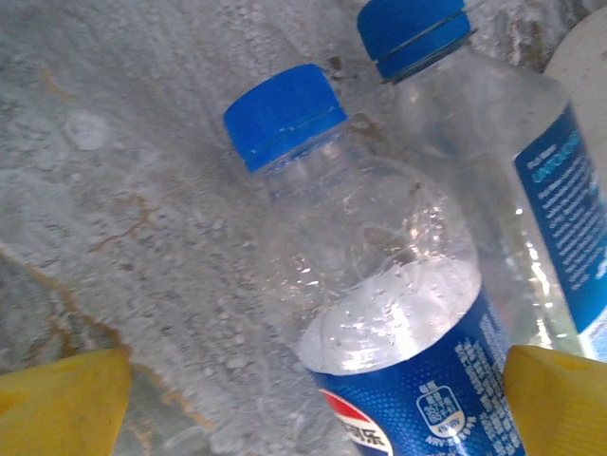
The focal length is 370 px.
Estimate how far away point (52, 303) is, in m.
0.100
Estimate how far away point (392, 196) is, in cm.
9.2
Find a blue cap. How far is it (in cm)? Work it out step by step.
Position in the image: (294, 106)
Opposite edges: (263, 83), (298, 145)
Size in pixels = sqrt((298 - 263)^2 + (145 - 83)^2) = 71 px
Physical size: about 1.7 cm
Depth = focal length * physical size / size in pixels = 370 * 1.7 / 71 = 8.9 cm
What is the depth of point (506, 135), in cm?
9.8
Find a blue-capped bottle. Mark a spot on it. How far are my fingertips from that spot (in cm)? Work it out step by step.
Where the fingertips would meet: pixel (313, 368), depth: about 9.3 cm
Blue-capped bottle: pixel (372, 287), depth: about 8.5 cm
Ahead = object depth - fingertip depth = 8.5 - 9.3 = -0.8 cm
Right of the fingertips: about 1.3 cm
Down from the fingertips: about -2.2 cm
Straight-line distance = sqrt(ahead^2 + right^2 + down^2) = sqrt((-0.8)^2 + 1.3^2 + (-2.2)^2) = 2.7 cm
